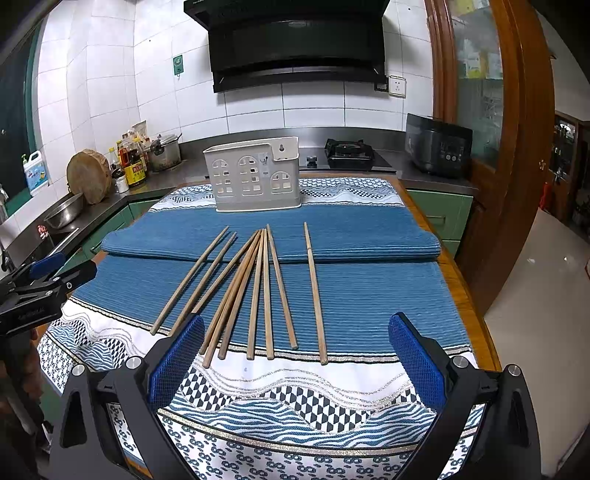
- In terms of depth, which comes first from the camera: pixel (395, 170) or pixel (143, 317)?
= pixel (143, 317)
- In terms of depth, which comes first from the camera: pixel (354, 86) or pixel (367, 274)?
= pixel (367, 274)
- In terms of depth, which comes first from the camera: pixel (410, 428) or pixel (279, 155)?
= pixel (410, 428)
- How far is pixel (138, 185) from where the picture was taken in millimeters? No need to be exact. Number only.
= 932
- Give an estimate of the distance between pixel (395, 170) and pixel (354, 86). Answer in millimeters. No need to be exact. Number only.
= 574
